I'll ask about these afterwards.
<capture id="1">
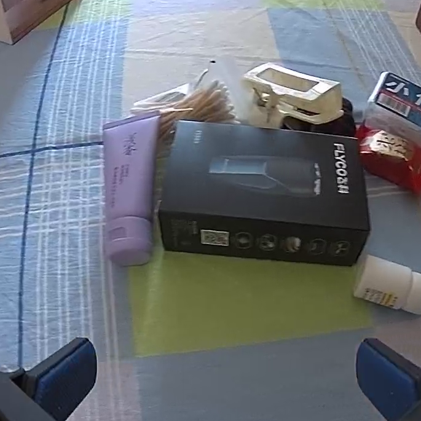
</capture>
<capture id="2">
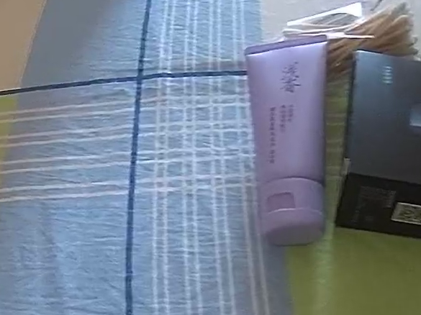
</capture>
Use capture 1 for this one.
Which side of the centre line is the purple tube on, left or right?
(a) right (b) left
b
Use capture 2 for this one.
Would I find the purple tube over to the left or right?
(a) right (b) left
a
